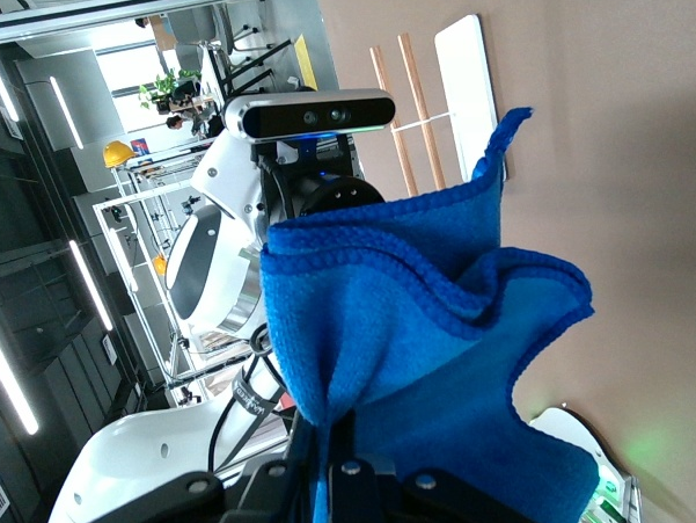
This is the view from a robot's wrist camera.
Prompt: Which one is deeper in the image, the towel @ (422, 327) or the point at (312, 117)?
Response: point at (312, 117)

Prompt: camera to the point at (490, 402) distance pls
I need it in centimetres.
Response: 17

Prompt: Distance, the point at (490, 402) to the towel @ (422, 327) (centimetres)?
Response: 5

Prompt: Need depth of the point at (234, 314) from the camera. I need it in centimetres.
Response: 41

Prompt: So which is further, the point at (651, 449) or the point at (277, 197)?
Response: point at (651, 449)

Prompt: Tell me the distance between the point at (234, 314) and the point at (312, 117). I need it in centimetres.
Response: 21

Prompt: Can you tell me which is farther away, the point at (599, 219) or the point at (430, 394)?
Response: point at (599, 219)

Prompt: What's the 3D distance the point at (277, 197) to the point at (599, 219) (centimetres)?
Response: 41

